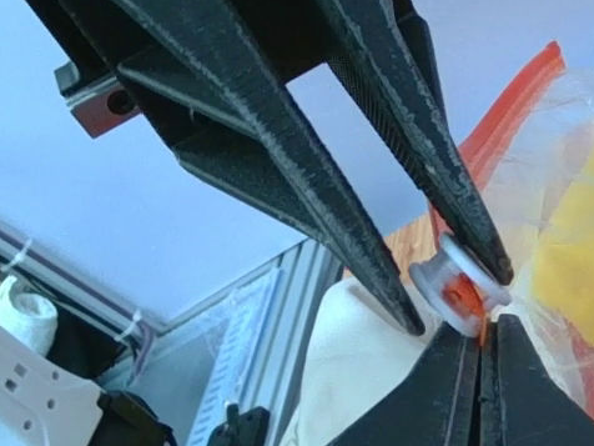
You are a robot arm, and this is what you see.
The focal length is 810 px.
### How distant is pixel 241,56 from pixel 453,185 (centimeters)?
3.8 centimeters

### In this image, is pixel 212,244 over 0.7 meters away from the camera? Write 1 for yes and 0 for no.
1

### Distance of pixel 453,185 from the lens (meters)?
0.124 meters

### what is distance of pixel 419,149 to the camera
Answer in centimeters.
12.5 centimeters

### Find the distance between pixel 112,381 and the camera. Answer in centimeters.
99.4 centimeters

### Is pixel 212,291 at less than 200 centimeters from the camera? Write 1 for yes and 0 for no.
1

